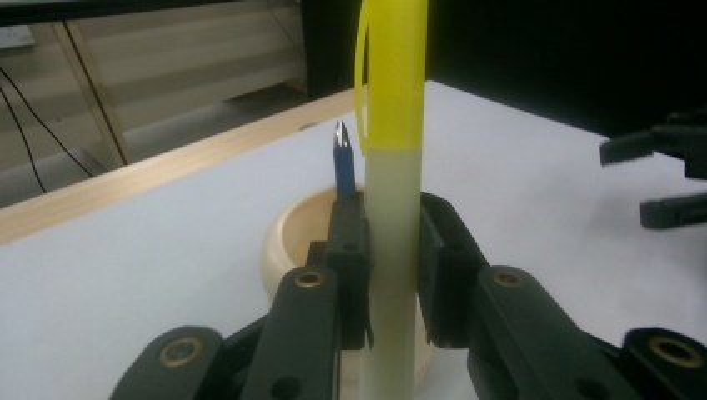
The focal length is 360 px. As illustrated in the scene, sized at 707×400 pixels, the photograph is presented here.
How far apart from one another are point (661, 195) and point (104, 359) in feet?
1.729

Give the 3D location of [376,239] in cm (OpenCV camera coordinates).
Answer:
(0.5, 0.9, 8.8)

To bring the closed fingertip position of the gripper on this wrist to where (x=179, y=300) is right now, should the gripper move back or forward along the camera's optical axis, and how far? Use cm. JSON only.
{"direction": "forward", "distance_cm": 15.3}

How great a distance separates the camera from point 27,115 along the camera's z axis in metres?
1.107

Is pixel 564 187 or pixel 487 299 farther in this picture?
pixel 564 187

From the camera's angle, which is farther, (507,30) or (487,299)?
(507,30)

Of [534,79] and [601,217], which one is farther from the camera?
[534,79]

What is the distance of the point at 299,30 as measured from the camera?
1.742 meters

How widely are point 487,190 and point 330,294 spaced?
1.160 feet

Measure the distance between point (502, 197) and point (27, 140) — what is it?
1418 millimetres

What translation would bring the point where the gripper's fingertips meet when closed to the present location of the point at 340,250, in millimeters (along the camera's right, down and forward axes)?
(-12, 3, -37)

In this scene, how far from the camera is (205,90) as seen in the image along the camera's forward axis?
60.01 inches

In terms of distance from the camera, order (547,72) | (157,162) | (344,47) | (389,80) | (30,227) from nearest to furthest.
1. (389,80)
2. (30,227)
3. (157,162)
4. (547,72)
5. (344,47)

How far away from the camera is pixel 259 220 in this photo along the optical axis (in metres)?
0.338

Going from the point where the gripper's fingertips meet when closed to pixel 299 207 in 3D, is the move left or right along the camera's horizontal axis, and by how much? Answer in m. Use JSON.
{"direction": "left", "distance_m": 0.040}

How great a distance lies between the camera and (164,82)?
138.1 centimetres

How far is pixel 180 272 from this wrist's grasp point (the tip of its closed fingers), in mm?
233

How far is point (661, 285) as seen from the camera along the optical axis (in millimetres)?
291

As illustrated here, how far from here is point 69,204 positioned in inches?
15.05

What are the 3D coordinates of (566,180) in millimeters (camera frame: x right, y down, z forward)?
(239, -22, 405)

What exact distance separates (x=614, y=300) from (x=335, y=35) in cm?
149.3

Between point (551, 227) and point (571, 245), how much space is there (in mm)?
26

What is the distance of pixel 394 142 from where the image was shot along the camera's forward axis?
0.269 feet

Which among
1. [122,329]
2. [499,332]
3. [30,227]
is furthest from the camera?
[30,227]

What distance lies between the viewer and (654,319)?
0.868ft

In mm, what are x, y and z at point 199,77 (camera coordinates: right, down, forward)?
(-635, -504, 1477)

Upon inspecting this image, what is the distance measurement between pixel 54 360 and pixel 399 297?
0.256 metres
